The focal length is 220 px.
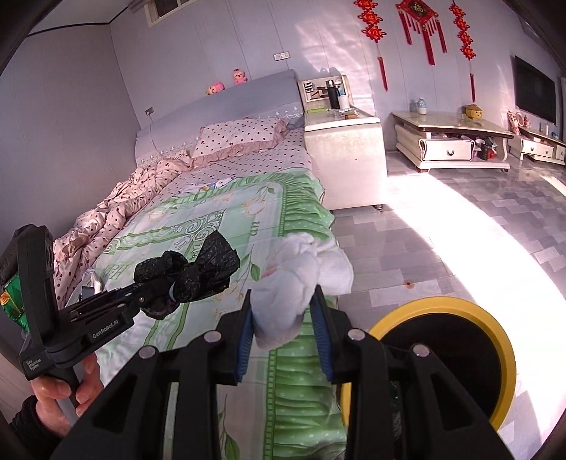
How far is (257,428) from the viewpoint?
20.5 cm

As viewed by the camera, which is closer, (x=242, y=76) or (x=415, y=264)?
(x=415, y=264)

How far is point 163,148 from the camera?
2.052 metres

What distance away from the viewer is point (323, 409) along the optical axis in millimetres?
235

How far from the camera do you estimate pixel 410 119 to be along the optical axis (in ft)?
5.243

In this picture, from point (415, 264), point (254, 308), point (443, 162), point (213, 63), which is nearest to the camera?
point (254, 308)

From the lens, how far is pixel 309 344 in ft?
1.047

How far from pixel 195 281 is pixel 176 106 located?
2.729 m

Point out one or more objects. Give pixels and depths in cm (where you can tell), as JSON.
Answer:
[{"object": "tiled floor", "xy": [443, 240], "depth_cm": 101.4}, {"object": "yellow-rimmed bin", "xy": [496, 337]}]

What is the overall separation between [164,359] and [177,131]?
97.22 inches

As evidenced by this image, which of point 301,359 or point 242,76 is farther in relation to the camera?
point 242,76

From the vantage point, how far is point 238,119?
1824 mm

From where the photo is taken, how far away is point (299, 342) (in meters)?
0.321

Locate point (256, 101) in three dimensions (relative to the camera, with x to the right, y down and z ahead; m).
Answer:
(-0.245, -1.207, 1.789)

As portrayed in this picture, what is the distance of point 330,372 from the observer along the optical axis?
0.064 m

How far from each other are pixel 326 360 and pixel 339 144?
4.118 ft

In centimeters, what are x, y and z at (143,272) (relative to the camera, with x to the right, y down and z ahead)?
(-14.6, 4.3, 19.3)

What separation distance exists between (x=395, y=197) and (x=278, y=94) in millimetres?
1362
